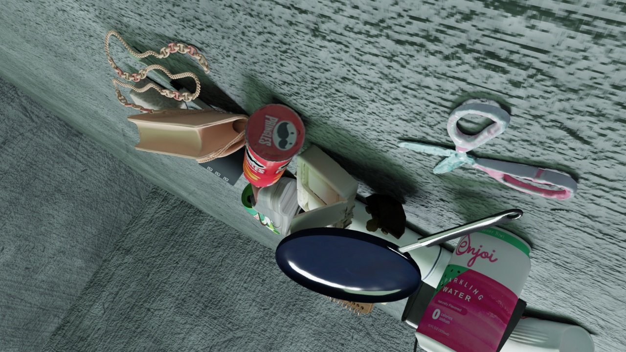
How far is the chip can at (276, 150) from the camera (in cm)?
65.0
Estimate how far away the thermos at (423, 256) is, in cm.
74.7
